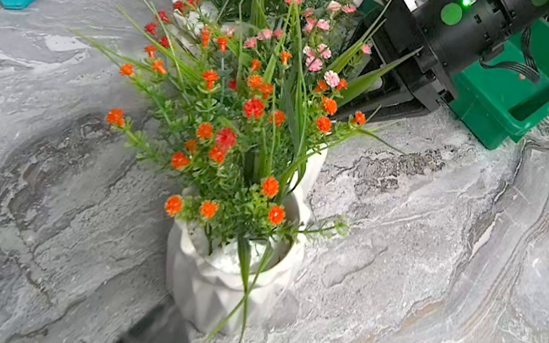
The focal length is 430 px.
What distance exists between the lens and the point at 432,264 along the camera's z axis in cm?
38.8

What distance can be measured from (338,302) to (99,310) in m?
0.16

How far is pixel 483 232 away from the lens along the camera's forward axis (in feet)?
1.37

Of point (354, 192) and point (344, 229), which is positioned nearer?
point (344, 229)

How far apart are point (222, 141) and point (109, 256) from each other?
17.7 cm

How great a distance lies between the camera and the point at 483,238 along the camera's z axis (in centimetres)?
41.3

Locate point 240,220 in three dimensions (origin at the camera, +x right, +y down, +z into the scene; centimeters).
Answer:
(-1.5, 2.2, 24.4)

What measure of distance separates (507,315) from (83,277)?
33.7 centimetres

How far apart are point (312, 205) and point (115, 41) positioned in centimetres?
24.6

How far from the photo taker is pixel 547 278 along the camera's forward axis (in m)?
0.40

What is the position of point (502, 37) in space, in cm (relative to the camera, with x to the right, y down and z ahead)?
(15.9, -8.7, 26.5)

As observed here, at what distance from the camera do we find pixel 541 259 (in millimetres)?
410

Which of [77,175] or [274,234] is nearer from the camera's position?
[274,234]

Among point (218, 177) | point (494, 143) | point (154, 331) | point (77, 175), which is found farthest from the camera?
point (494, 143)

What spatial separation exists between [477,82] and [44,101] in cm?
43.0

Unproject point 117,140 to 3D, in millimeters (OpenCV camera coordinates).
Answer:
(-125, -28, 400)

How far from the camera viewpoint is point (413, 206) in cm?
41.7

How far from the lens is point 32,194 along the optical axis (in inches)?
14.43

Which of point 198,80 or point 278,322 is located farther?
point 278,322

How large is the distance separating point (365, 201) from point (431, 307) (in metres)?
0.10

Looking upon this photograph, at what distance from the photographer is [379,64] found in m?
0.30

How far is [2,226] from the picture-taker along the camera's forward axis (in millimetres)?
352

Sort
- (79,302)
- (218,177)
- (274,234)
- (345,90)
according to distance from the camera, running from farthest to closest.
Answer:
(79,302), (345,90), (274,234), (218,177)
